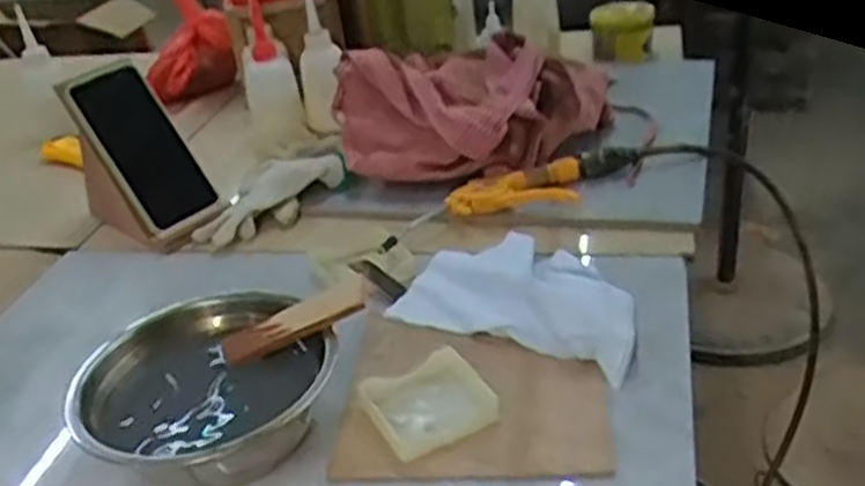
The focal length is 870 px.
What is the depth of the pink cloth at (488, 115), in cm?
90.5
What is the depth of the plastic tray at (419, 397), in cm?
58.8
